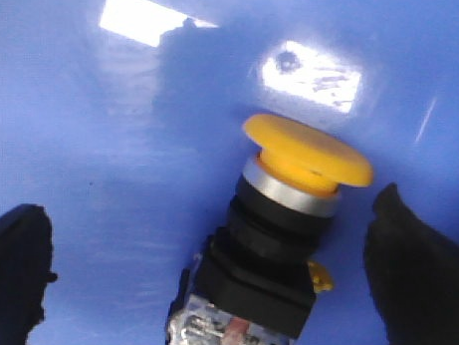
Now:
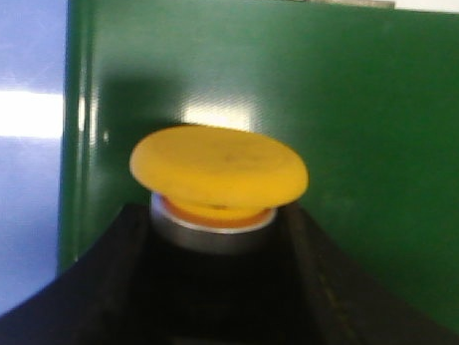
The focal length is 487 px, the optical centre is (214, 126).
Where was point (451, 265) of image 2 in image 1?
out of view
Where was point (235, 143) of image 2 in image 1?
moved
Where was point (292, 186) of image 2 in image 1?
moved
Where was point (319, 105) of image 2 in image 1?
out of view
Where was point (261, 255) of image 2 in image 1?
moved
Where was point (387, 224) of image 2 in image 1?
out of view
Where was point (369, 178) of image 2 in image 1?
out of view
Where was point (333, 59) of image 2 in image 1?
out of view
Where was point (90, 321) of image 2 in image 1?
on the gripper
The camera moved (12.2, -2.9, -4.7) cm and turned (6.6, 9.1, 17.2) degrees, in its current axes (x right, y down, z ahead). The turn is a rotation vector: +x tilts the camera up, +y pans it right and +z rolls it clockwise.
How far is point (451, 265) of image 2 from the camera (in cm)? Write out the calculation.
Same point in image 1: out of view, so can't triangulate
Depth by eye ≈ 17.2 cm
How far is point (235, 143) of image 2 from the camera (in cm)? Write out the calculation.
Same point in image 1: it moved, so can't triangulate
Depth by eye ≈ 12.6 cm
